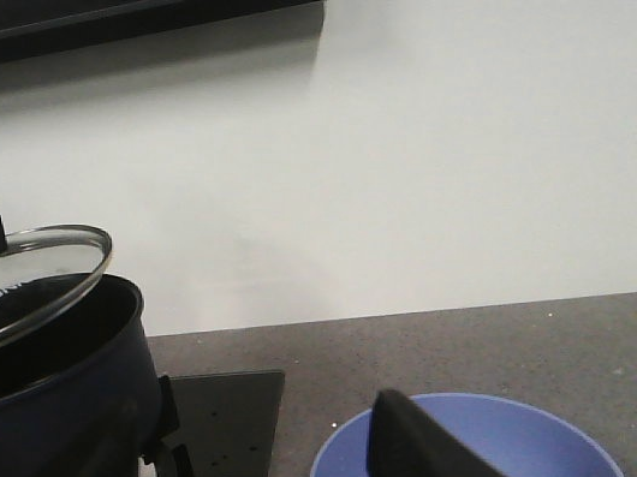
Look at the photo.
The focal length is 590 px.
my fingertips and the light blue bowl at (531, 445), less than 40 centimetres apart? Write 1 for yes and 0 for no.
1
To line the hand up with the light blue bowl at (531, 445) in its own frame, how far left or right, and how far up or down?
right 15.6 centimetres, down 13.6 centimetres
